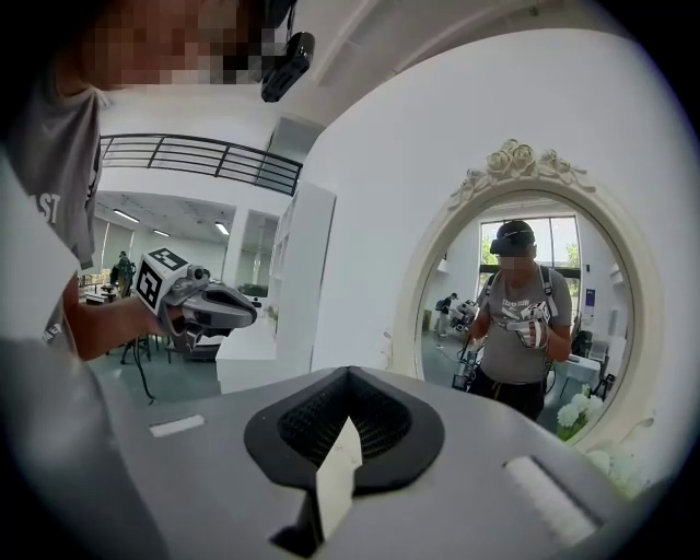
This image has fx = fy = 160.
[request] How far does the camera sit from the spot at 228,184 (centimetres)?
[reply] 247.3 centimetres.
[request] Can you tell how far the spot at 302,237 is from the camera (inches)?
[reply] 41.1 inches.
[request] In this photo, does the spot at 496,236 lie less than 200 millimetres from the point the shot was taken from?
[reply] No.
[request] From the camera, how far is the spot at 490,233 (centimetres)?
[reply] 28.6 centimetres.
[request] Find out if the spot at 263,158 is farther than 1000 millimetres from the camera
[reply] Yes.
